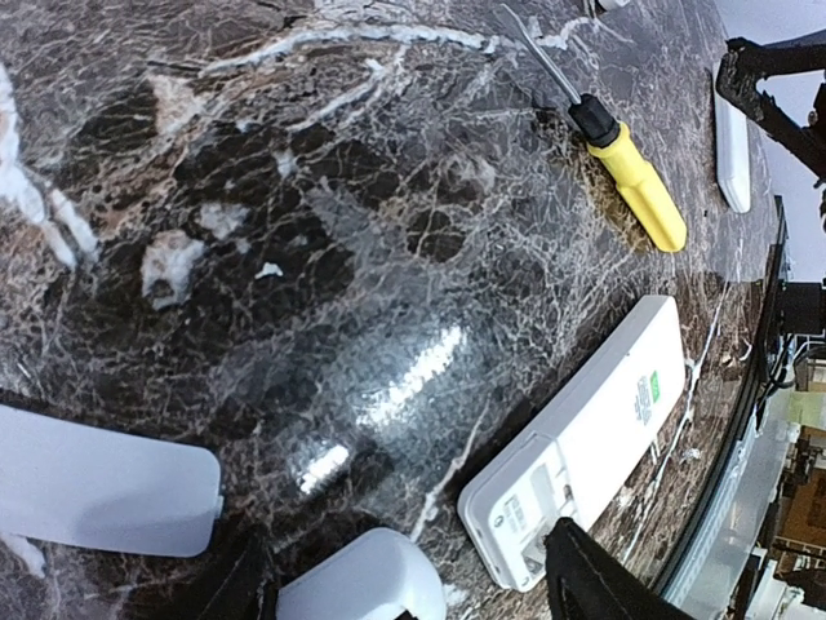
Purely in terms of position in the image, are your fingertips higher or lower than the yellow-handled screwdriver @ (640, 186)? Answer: lower
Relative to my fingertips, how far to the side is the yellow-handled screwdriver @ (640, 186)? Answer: right: 9.8 centimetres
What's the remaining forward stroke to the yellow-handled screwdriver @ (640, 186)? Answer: 10.9 centimetres
